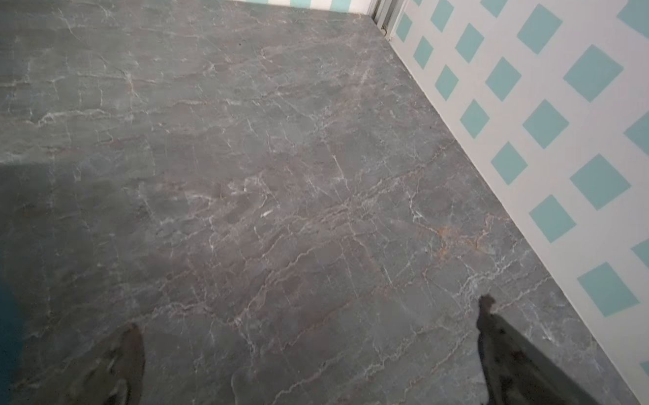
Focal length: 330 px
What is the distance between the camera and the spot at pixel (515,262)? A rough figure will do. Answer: 26 cm
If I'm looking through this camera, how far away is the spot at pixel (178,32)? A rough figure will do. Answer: 30 cm
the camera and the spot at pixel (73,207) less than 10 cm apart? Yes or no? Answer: no
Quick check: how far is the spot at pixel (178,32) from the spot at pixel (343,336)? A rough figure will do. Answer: 30 cm
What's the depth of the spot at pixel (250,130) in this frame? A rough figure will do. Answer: 26 cm
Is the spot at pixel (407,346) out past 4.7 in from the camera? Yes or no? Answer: yes
